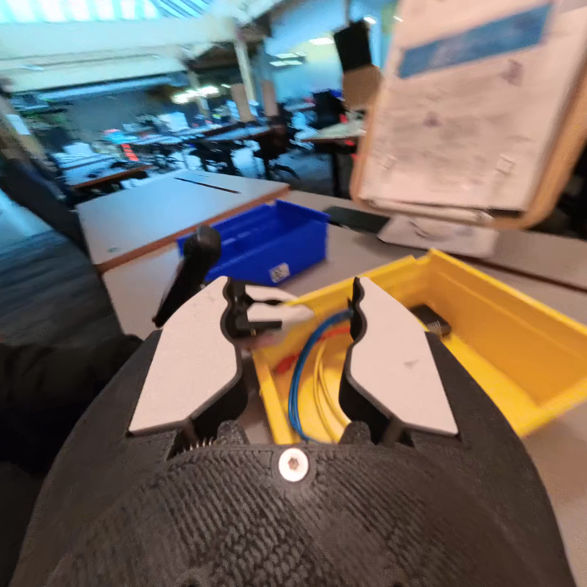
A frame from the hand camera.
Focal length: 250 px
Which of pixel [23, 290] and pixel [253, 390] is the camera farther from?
pixel [23, 290]
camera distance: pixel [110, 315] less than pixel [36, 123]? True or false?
true
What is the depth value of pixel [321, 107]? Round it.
4.1 metres
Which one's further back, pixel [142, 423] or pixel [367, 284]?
pixel [367, 284]
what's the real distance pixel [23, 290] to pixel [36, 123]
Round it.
4.2 metres
